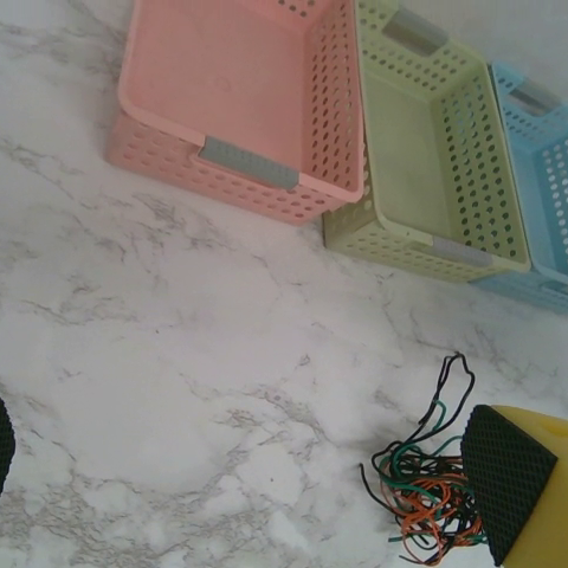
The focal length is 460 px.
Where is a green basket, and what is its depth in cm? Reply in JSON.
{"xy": [437, 215], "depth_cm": 55.1}
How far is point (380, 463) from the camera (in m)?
0.393
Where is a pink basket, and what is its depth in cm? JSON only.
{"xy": [241, 99], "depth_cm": 46.6}
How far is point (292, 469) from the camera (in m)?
0.368
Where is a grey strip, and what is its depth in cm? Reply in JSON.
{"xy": [220, 153], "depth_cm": 32.9}
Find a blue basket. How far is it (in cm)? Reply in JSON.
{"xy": [565, 201], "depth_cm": 64.8}
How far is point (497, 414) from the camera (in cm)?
8.5
